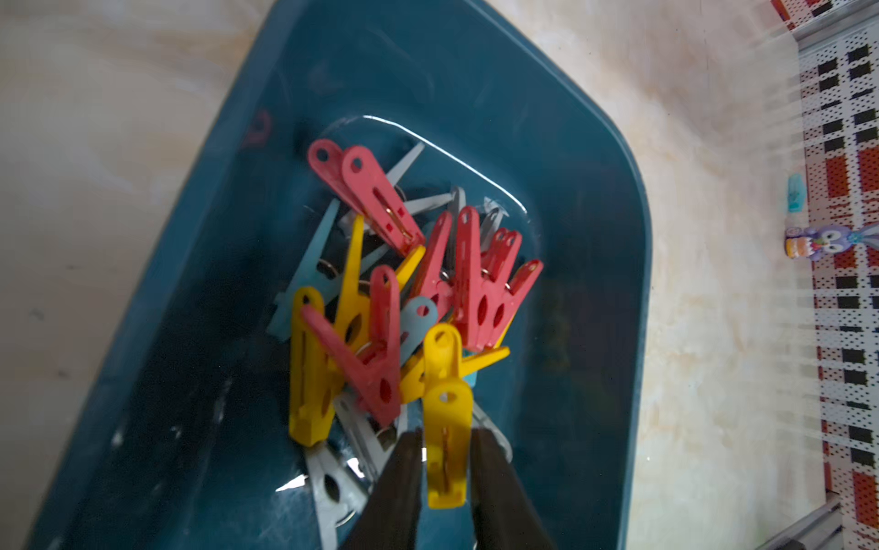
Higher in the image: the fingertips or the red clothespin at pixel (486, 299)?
The red clothespin at pixel (486, 299).
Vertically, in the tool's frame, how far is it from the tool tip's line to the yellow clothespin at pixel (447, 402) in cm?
1.3 cm up.
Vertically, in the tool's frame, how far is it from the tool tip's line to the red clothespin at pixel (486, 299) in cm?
2.0 cm up.
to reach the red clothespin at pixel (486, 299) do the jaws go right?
Yes.
